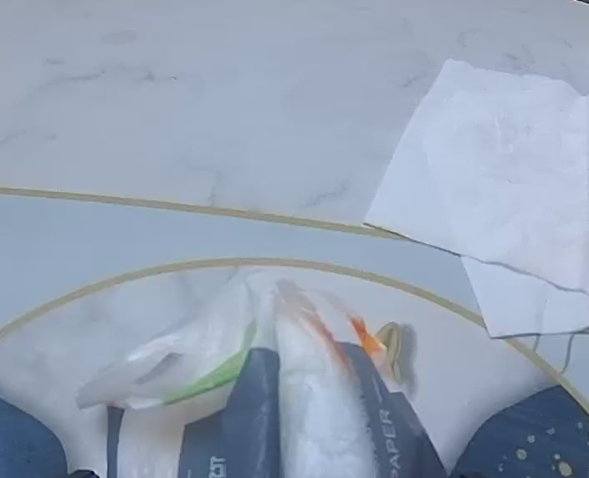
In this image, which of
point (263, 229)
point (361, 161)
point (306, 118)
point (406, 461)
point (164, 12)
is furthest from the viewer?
point (164, 12)

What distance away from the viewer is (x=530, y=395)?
0.589ft

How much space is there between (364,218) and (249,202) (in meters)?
0.043

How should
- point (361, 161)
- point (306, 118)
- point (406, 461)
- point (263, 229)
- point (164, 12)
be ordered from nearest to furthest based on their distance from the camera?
point (406, 461) → point (263, 229) → point (361, 161) → point (306, 118) → point (164, 12)

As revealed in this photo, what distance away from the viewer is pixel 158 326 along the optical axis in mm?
192

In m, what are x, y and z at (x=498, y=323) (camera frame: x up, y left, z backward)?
(-0.027, -0.068, -0.199)

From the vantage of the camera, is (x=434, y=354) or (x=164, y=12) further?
(x=164, y=12)

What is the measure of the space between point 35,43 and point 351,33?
17.9cm

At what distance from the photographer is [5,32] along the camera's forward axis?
0.343 meters

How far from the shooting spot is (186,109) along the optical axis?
27.7 cm

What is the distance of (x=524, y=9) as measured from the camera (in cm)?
39.0

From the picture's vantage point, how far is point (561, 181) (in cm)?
24.9

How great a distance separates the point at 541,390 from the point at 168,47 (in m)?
0.250

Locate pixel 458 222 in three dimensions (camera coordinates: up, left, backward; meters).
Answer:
(0.007, -0.062, -0.231)

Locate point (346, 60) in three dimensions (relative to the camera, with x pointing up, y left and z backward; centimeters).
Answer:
(9.3, -2.7, -31.5)

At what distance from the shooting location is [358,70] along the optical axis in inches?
12.10

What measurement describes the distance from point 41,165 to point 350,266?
5.40 inches

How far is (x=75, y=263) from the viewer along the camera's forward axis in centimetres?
21.0

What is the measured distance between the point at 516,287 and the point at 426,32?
0.195 m

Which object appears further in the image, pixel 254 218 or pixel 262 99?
pixel 262 99

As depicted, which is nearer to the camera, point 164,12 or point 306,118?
point 306,118

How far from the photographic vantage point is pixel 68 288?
20.2 centimetres
